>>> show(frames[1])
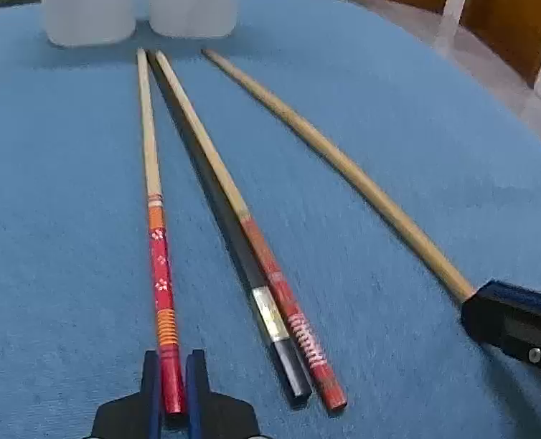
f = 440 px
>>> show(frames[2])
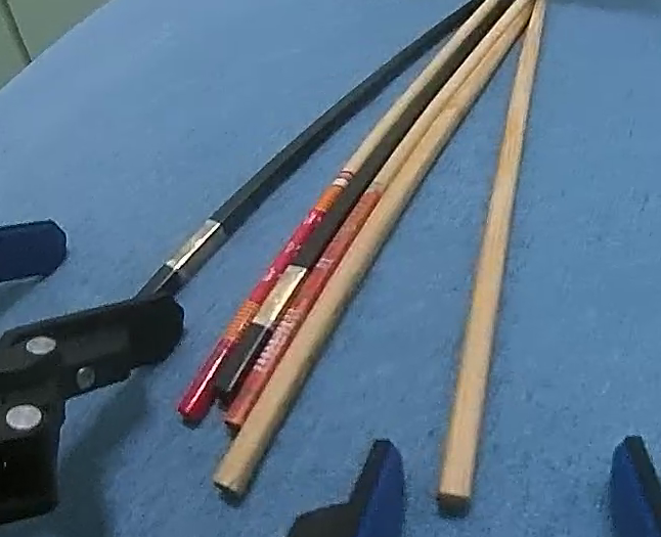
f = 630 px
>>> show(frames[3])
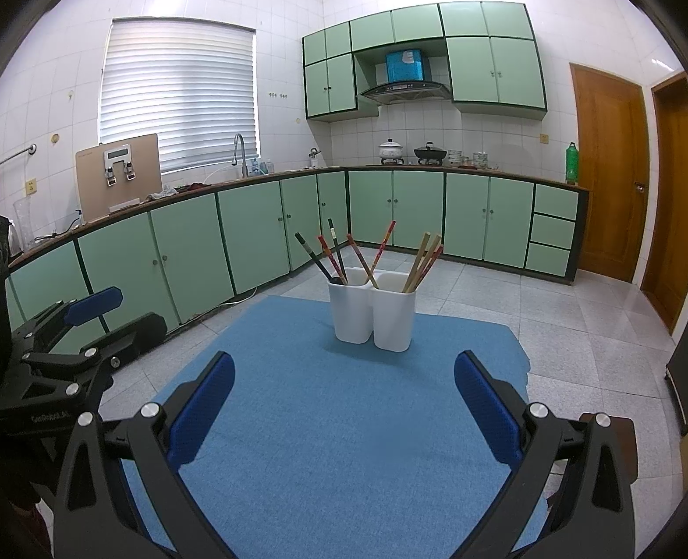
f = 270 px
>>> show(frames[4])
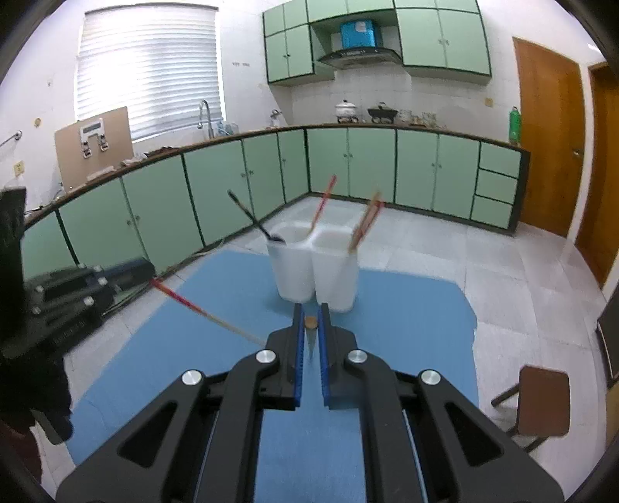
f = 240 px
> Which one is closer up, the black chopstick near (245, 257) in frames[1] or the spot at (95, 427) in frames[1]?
spot at (95, 427) in frames[1]
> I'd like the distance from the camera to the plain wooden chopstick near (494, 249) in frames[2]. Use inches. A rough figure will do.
6
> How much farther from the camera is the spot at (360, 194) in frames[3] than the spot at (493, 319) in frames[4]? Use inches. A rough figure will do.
59
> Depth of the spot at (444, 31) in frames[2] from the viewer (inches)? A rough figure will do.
10
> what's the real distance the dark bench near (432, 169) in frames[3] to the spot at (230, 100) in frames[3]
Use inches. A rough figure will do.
70
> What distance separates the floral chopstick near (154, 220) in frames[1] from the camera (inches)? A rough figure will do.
6
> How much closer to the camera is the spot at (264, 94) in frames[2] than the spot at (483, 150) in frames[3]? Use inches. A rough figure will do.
70
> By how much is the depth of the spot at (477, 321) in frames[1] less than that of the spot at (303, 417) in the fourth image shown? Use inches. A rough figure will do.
3
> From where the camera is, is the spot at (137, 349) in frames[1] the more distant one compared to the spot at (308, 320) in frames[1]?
No.
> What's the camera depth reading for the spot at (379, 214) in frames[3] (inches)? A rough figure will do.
93
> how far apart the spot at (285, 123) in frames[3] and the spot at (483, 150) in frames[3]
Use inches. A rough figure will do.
75
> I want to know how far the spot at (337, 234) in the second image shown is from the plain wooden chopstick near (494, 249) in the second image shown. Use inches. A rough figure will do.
2
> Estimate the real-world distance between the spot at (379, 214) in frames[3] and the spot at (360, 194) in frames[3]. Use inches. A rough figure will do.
10
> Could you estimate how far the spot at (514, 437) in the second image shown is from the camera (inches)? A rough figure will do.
5
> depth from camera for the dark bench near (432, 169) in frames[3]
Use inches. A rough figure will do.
76
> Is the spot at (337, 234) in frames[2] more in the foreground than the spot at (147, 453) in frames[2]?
No.
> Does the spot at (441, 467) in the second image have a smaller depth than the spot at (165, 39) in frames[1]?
Yes.
